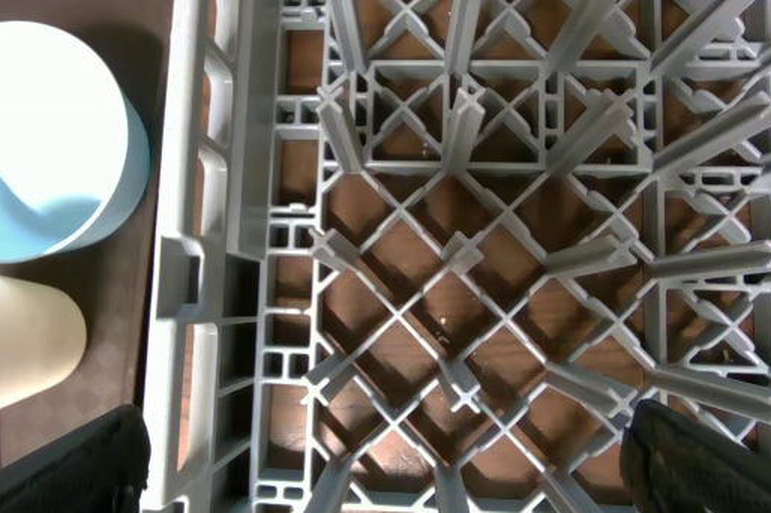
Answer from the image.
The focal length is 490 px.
How close are the fingertips to the blue bowl at (14, 135), distance-wise? -> 11.6 in.
